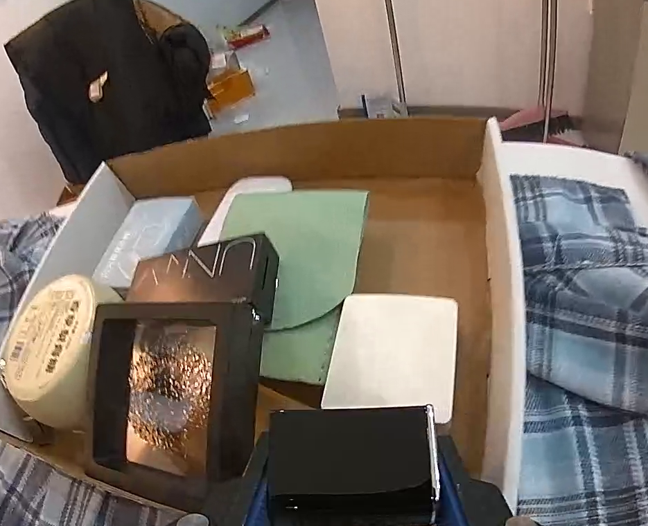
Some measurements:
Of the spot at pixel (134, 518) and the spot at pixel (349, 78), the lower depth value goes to the spot at pixel (134, 518).
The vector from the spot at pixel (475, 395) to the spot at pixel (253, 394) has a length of 0.08 m.
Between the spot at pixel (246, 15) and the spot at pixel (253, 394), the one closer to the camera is the spot at pixel (253, 394).
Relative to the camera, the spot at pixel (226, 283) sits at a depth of 0.16 m.
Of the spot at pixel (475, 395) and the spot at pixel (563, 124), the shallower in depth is the spot at pixel (475, 395).
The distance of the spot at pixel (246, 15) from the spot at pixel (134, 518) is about 3.85 m.
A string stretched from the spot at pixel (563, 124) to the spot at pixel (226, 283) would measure 1.49 m.
